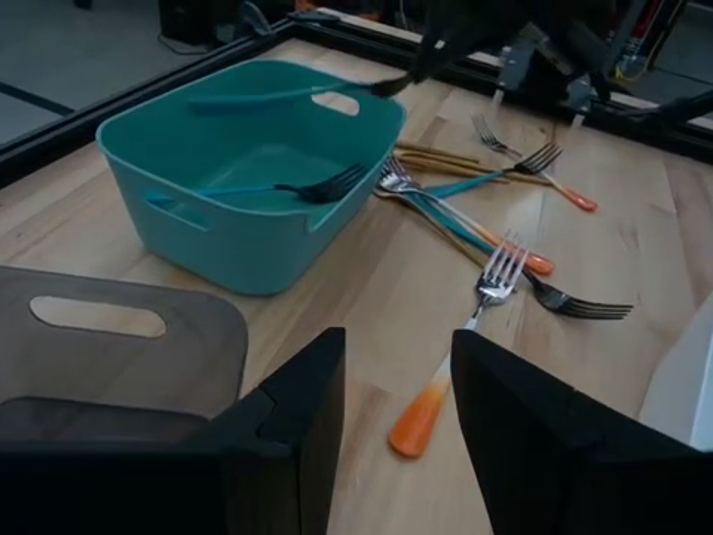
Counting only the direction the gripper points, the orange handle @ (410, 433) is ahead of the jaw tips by 0.118 meters.
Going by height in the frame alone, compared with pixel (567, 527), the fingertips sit higher.
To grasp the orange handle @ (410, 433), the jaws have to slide right.
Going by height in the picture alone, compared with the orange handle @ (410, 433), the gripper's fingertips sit higher.
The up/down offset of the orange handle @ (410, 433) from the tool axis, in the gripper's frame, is 0.115 meters down.
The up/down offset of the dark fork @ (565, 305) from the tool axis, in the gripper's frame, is 0.088 meters down.
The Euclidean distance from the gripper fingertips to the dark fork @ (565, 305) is 0.280 meters.
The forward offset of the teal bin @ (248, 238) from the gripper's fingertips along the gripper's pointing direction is 0.166 meters.
